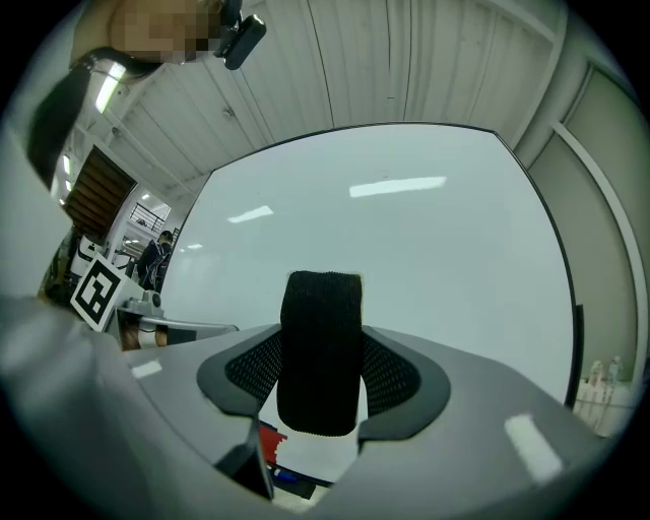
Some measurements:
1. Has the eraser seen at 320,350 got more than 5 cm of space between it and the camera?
Yep.
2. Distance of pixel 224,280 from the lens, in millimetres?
310 mm.
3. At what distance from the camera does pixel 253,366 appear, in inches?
2.3 in.
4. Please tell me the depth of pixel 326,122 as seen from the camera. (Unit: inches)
48.6 in.
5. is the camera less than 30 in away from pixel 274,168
Yep.
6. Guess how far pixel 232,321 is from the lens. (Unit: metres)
0.271 m.
